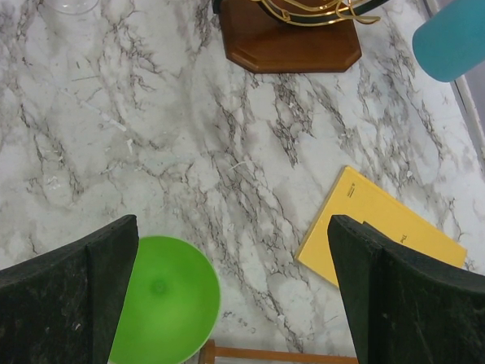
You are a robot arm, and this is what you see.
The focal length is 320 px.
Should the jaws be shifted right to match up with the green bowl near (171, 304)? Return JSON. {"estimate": false}
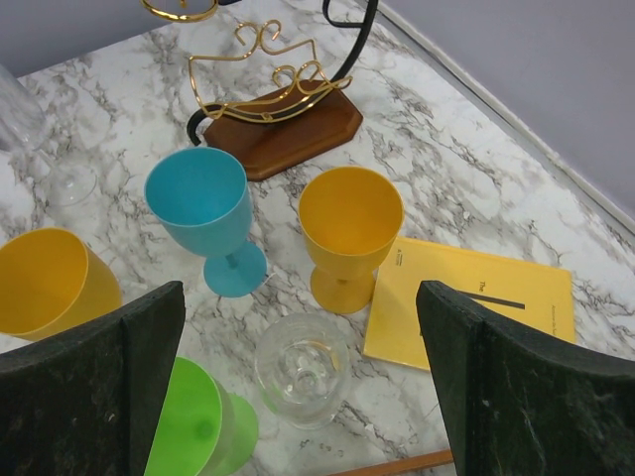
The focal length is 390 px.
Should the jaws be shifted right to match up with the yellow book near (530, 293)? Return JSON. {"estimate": true}
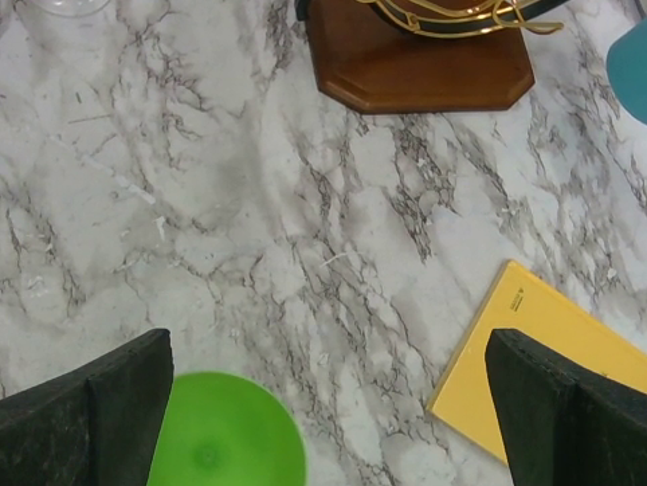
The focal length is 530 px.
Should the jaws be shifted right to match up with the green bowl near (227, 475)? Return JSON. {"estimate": false}
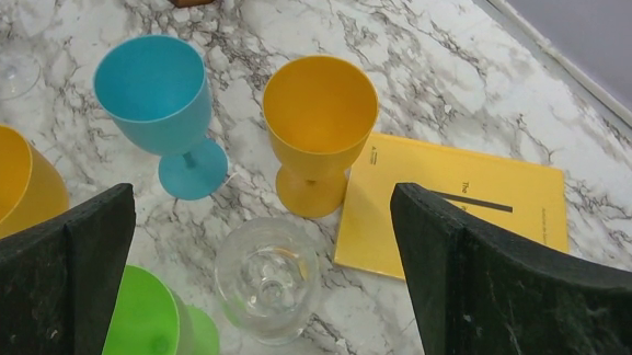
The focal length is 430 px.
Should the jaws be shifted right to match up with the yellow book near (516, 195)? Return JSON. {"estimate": true}
